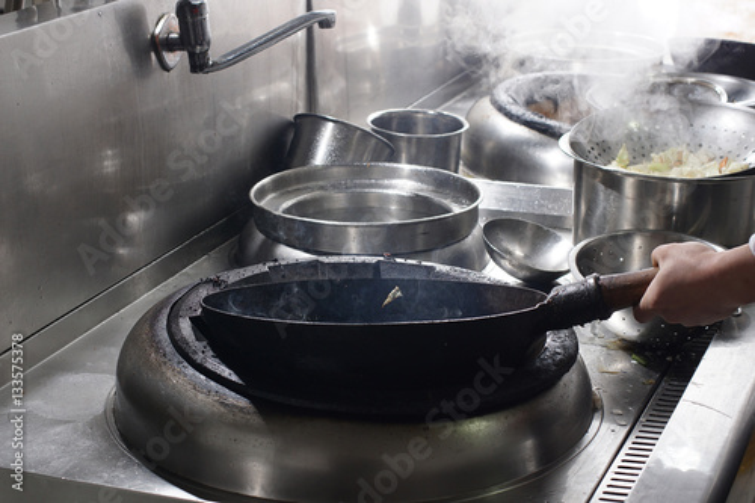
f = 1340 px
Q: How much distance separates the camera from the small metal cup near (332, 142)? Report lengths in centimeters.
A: Roughly 197.9cm.
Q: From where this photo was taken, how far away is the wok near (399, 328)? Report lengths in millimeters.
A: The camera is 1357mm from the wok near (399, 328).
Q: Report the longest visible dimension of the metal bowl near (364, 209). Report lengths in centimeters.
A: Estimated 30.6cm.
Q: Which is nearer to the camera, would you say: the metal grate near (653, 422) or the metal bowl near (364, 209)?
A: Closer: the metal grate
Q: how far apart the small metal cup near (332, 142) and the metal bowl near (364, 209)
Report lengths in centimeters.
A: They're about 14.8cm apart.
